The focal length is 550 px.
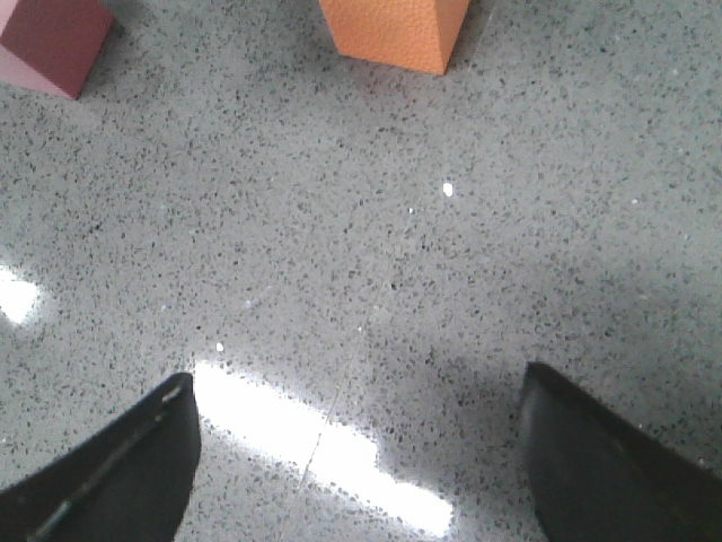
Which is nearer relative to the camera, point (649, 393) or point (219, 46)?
point (649, 393)

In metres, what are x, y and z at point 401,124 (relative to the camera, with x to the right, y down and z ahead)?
(0.023, -0.070, 0.291)

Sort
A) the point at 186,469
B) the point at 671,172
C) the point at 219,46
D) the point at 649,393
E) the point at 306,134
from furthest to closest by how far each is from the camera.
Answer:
1. the point at 219,46
2. the point at 306,134
3. the point at 671,172
4. the point at 649,393
5. the point at 186,469

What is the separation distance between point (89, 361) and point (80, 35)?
0.19 metres

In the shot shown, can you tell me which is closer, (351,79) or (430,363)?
(430,363)

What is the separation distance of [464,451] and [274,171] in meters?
0.17

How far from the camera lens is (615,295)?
0.25m

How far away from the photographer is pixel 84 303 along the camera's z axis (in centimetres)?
30.5

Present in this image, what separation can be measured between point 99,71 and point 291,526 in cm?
28.3

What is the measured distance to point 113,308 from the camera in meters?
0.30

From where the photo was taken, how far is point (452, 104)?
0.942ft

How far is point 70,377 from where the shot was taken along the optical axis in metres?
0.29

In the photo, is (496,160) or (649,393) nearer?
(649,393)

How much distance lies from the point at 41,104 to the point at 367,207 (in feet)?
0.73

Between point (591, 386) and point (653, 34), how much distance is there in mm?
173

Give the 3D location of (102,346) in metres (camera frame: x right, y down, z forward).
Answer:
(-0.135, 0.046, 0.296)

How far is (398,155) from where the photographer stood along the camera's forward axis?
0.29m

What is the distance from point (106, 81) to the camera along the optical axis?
340 mm

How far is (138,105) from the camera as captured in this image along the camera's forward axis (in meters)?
0.33

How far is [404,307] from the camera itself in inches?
10.45

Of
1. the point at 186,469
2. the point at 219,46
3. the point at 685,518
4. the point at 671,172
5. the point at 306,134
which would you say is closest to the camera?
the point at 685,518

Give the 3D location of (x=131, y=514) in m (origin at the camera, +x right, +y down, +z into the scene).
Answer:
(-0.034, 0.039, 0.085)

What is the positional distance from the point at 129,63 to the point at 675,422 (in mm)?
344
